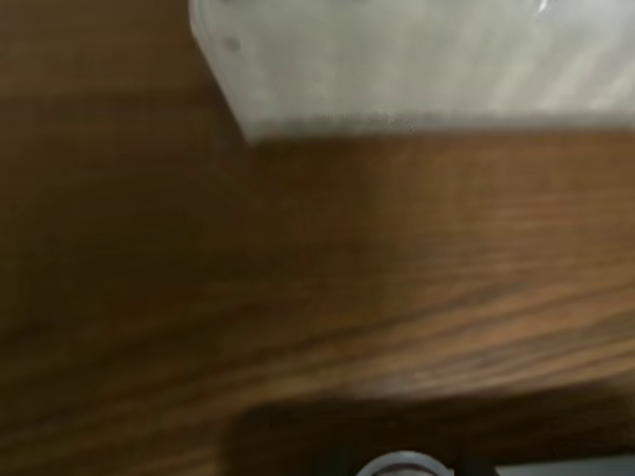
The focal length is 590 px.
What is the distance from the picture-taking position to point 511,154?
0.252 metres

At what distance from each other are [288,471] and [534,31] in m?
0.184

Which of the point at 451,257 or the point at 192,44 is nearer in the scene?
the point at 451,257

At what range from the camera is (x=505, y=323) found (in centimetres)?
23.7

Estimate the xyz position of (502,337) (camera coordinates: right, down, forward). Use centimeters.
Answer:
(7.7, 4.2, 23.6)

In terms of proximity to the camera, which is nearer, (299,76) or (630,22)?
(630,22)

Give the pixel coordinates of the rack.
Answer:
[494,35]

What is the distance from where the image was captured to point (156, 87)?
0.266 metres

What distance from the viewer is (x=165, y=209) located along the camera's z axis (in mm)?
255

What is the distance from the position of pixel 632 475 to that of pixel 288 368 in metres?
0.147

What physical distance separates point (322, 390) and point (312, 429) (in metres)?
0.016

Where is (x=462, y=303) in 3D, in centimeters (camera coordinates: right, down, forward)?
(6.1, 2.7, 24.0)

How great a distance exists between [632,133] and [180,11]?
21.0 cm

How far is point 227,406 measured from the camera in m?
0.237

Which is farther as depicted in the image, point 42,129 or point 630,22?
point 42,129

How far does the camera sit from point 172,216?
0.254 metres

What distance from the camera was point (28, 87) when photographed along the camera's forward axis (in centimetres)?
26.9

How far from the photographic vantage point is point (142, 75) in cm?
26.8
